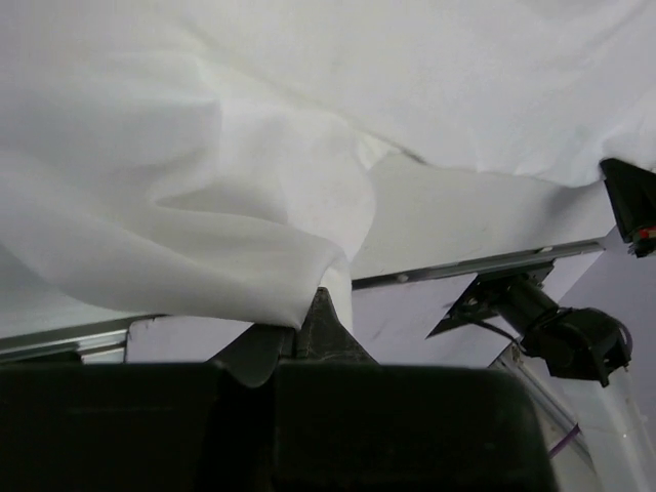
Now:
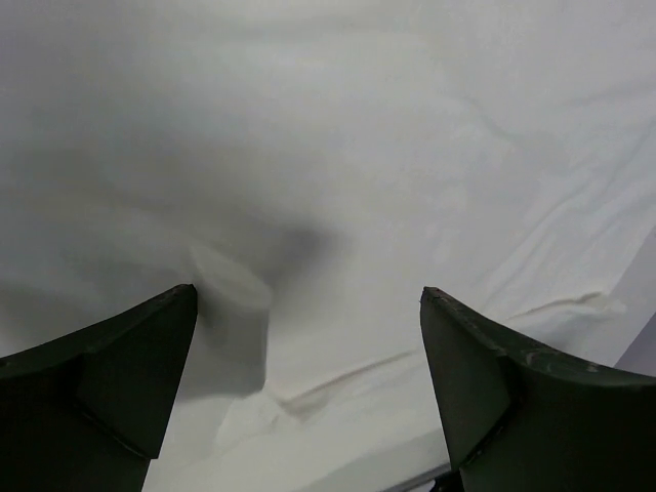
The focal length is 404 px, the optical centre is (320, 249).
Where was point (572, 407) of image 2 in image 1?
on the gripper
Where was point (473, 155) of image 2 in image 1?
out of view
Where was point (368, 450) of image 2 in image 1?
[439, 199]
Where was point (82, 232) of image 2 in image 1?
out of view
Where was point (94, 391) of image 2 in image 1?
on the gripper
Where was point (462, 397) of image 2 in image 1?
on the gripper
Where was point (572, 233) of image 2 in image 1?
out of view
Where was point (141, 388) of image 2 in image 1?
on the gripper
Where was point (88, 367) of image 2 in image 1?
on the gripper
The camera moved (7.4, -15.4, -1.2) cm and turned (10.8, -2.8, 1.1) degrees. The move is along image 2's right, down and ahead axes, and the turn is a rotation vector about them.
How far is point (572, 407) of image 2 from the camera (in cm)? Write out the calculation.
Match in image 1: it moves with the camera, so can't triangulate
Depth by eye: about 5.8 cm
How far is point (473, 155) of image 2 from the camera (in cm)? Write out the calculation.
Match in image 1: out of view, so can't triangulate
Depth by eye: about 21.5 cm
